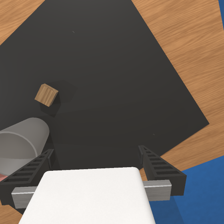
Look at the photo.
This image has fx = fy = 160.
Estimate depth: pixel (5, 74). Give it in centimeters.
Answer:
33.0cm
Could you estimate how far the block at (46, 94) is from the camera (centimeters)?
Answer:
32.8cm
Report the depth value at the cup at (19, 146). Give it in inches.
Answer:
13.6in
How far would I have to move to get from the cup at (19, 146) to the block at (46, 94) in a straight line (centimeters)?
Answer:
13.1cm
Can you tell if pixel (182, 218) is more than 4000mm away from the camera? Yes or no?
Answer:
no
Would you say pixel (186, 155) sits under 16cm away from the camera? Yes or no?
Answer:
no
